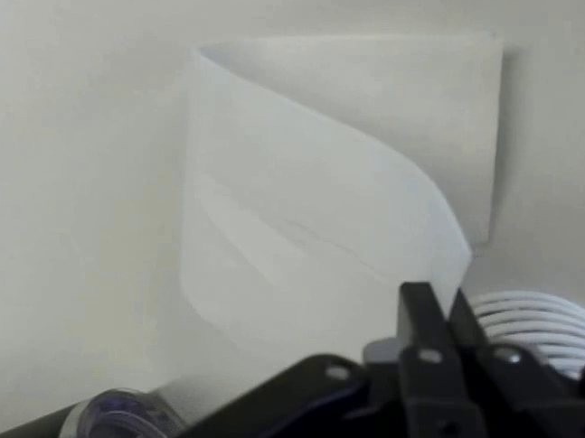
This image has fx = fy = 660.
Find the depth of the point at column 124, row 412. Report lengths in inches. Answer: ~9.6 inches
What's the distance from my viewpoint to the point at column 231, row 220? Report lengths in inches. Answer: ~9.7 inches
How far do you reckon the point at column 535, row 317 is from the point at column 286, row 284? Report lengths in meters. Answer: ~0.089 meters
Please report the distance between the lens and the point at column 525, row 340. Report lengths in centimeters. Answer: ~21.1 centimeters
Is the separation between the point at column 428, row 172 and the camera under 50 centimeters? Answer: yes
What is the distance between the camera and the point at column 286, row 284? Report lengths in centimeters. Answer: ~24.7 centimeters
